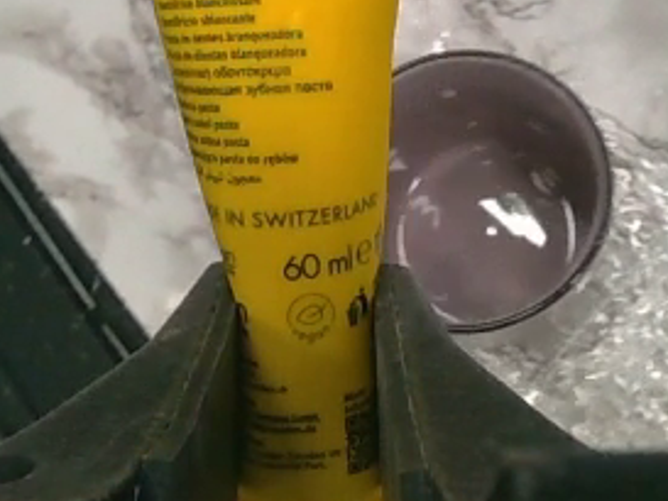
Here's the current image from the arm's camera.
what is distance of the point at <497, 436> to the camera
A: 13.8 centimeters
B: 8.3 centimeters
B
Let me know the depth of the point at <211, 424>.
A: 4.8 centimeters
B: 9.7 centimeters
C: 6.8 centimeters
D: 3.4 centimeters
B
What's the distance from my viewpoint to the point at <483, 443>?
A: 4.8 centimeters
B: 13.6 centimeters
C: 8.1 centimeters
C
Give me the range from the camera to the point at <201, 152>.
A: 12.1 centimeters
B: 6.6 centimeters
A
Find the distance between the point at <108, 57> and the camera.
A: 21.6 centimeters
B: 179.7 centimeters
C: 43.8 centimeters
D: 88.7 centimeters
C
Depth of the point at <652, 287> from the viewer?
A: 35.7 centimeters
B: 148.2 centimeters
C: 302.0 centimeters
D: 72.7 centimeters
A
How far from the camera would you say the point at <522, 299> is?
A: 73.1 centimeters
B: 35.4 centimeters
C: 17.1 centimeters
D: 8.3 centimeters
B
